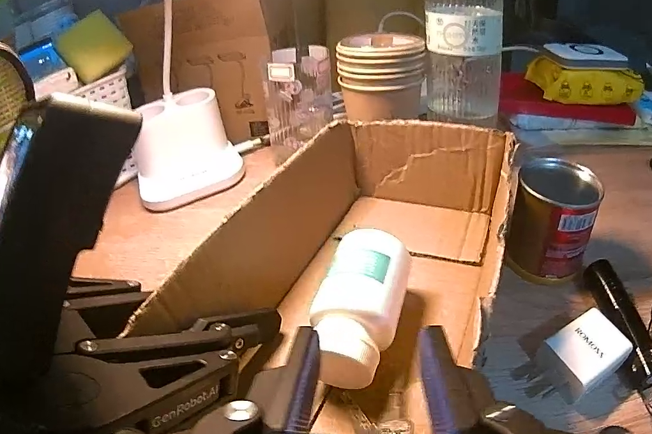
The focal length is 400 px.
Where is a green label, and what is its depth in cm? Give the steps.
Position in the image: (374, 264)
Opposite edges: (333, 259), (387, 268)
Apparent size = √((387 − 333)² + (268 − 259)²) = 55 px
Real size ≈ 2.8 cm
Depth = focal length × real size ÷ apparent size = 400 × 2.8 ÷ 55 = 20.4 cm
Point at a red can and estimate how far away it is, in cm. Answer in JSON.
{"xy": [556, 217], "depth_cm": 20.3}
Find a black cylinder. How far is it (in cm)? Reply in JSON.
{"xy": [620, 314], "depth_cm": 18.8}
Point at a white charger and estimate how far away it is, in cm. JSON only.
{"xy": [587, 353], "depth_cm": 16.6}
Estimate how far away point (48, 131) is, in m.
0.069
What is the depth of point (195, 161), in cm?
34.9
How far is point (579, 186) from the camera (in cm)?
21.3
